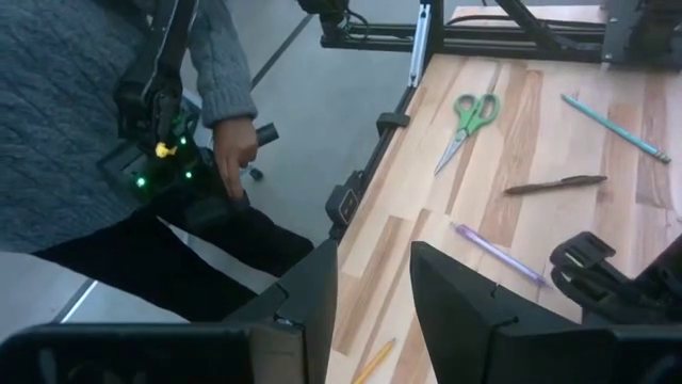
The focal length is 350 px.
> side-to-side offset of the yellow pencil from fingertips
1.8 inches to the right
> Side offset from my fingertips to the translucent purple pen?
6.4 inches to the right
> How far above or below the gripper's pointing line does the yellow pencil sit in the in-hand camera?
10.8 inches down
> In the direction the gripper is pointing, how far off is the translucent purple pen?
~13.8 inches
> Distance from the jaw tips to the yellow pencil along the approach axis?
~9.5 inches
